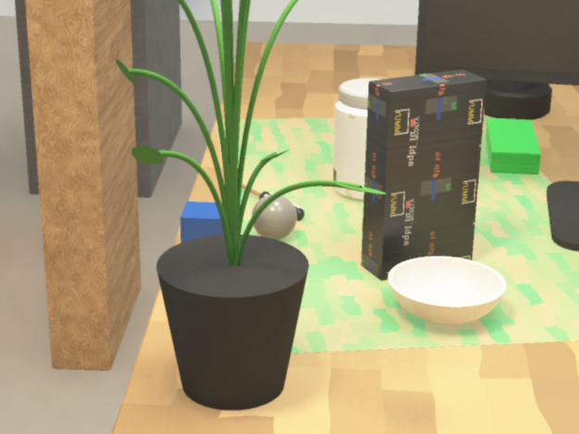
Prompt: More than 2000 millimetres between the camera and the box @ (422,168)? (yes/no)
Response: no

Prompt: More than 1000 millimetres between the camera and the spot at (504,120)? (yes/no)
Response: yes

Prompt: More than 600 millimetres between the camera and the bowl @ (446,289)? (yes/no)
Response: yes

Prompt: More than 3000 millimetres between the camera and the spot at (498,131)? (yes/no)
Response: no

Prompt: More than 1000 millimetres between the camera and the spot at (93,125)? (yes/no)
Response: yes

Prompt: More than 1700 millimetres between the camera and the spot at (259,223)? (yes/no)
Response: no

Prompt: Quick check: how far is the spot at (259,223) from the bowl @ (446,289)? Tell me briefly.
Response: approx 193 millimetres

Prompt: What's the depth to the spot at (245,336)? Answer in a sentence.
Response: I'd say 771 millimetres.

